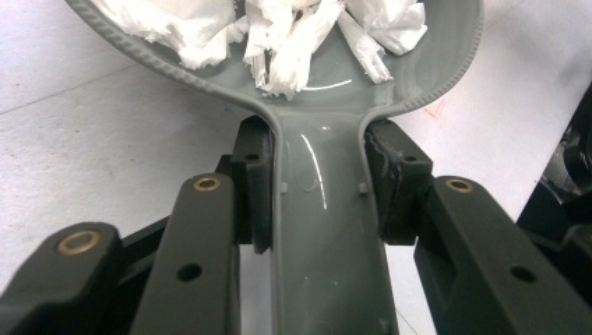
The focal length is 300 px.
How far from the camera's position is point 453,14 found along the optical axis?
136 mm

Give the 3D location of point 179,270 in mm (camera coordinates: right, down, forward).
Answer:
(-20, 17, 51)

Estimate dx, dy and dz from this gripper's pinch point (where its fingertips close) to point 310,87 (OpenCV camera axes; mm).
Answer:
(1, -27, 11)

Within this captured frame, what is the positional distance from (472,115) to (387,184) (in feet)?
0.57

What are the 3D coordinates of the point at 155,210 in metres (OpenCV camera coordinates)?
(-0.057, 0.017, 0.122)

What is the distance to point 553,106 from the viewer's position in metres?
0.26

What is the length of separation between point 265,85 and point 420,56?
0.07m

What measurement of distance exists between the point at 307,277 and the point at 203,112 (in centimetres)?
10.2

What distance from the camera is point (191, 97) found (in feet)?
0.48

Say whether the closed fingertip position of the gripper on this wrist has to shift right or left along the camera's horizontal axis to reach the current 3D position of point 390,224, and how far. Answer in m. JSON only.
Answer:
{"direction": "right", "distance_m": 0.020}

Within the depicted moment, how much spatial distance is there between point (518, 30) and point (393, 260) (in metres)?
0.29

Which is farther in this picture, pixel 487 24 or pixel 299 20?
pixel 487 24

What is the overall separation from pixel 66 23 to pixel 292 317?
0.542ft

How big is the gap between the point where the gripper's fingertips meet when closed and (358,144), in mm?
22

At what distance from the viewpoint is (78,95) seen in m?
0.13

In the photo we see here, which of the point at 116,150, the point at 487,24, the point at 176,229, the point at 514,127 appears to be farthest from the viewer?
the point at 487,24

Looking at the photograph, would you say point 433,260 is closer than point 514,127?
Yes

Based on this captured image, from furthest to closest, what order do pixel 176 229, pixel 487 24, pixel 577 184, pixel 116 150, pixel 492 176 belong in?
pixel 577 184 → pixel 487 24 → pixel 492 176 → pixel 116 150 → pixel 176 229

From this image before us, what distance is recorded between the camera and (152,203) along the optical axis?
0.12 m

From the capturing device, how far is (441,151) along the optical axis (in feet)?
0.62

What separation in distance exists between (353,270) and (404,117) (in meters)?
0.14

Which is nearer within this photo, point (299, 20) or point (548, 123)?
point (299, 20)

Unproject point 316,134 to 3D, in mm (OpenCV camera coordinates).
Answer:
(6, -10, 92)

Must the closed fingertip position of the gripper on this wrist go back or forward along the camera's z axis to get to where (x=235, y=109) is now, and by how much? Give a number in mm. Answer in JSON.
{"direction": "forward", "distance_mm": 45}

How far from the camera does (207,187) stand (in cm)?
7.5

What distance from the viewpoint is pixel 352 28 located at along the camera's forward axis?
0.407ft

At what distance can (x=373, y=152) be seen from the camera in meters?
0.09
